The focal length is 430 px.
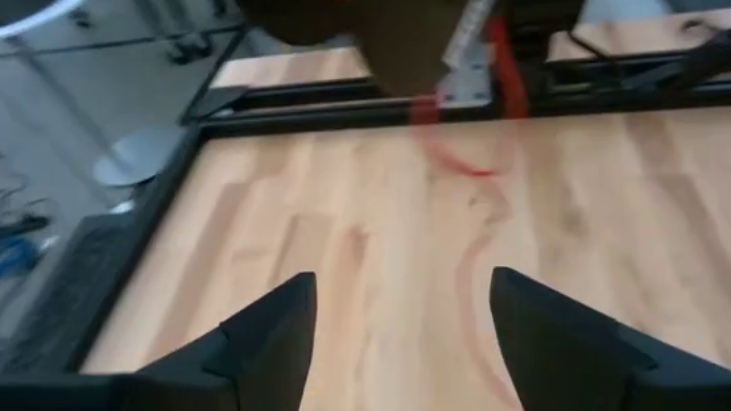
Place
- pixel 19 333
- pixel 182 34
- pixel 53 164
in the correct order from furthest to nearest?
pixel 182 34, pixel 53 164, pixel 19 333

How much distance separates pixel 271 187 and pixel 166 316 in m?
0.156

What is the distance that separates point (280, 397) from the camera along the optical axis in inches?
2.92

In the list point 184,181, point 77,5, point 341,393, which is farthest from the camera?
point 77,5

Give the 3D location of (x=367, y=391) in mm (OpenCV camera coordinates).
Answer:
(1, 127, 286)

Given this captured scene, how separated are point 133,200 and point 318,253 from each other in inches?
60.94

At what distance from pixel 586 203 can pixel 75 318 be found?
1.430 feet

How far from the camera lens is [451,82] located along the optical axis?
461 mm

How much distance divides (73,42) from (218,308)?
10.630ft

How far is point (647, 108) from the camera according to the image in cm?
41.1

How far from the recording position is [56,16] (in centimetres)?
130.8

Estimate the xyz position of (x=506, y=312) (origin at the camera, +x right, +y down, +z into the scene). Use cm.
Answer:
(3.2, 2.4, 9.6)

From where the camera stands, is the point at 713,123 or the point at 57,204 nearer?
the point at 713,123

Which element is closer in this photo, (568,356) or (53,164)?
(568,356)

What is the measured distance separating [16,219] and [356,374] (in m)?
1.977

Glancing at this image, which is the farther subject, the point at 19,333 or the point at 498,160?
the point at 19,333

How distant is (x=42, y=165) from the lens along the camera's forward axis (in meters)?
1.933

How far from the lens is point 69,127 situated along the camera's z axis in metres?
2.117

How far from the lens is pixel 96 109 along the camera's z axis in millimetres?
2150

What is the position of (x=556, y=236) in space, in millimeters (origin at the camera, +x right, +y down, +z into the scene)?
(153, 25, 339)

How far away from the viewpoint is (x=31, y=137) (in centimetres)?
211.2

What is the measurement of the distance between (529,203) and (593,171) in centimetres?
6.8

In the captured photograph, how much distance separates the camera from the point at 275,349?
0.228 feet
